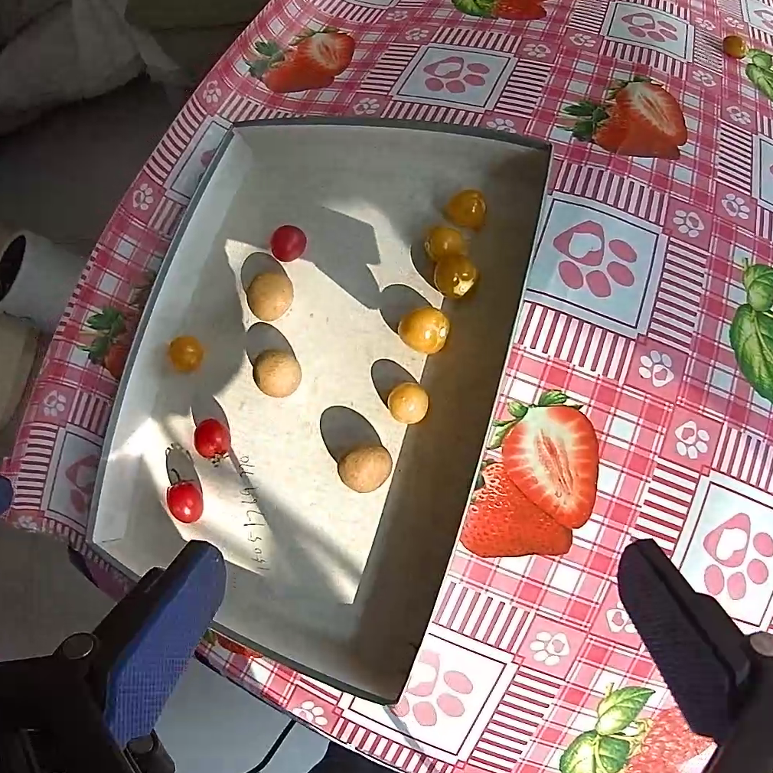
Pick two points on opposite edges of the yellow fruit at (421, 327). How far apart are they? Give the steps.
Physical size ≈ 2.3 cm
Endpoints: (402, 318), (446, 340)
Apparent size = √((446 - 402)² + (340 - 318)²) = 49 px
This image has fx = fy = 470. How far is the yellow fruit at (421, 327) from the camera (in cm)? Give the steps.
Distance from the camera = focal length · physical size / apparent size = 470 · 2.3 / 49 = 22.1 cm
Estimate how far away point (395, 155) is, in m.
0.254
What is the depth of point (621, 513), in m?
0.211
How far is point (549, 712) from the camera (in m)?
0.201
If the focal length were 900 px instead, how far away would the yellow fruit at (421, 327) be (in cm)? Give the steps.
Distance from the camera = focal length · physical size / apparent size = 900 · 2.3 / 49 = 42.2 cm
